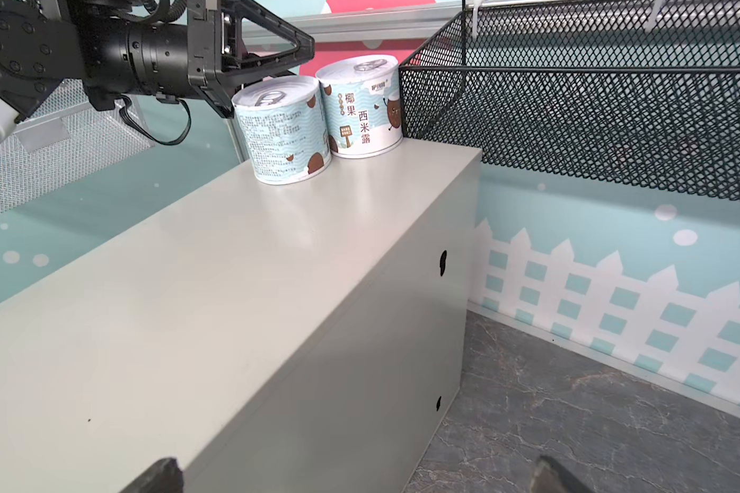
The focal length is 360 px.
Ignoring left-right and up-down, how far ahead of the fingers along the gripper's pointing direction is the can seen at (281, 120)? 0.244 m
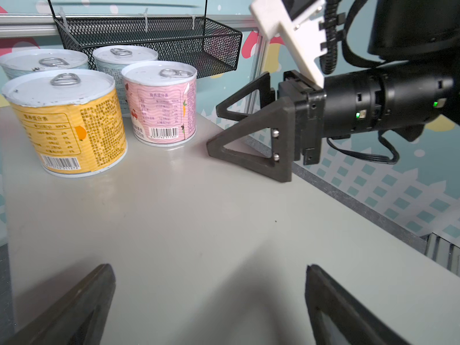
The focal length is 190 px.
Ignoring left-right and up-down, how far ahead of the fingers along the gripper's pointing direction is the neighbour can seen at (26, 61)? 0.150 m
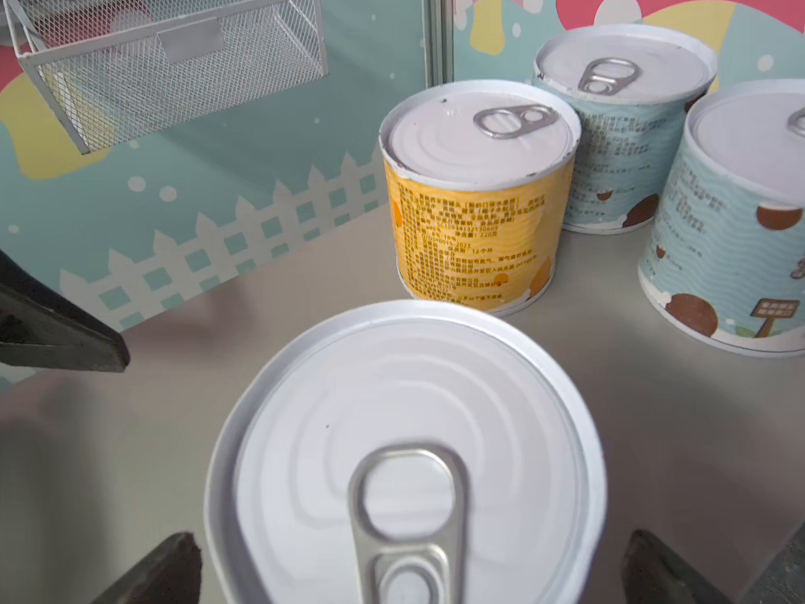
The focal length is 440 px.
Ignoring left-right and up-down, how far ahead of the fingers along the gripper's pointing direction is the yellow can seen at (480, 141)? 0.110 m
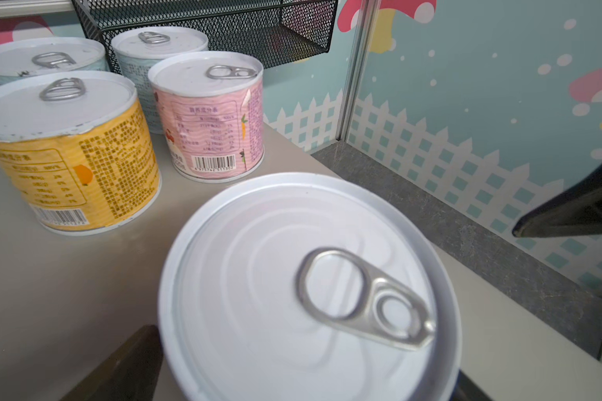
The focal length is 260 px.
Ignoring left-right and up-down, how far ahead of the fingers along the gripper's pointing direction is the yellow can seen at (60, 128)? 0.061 m
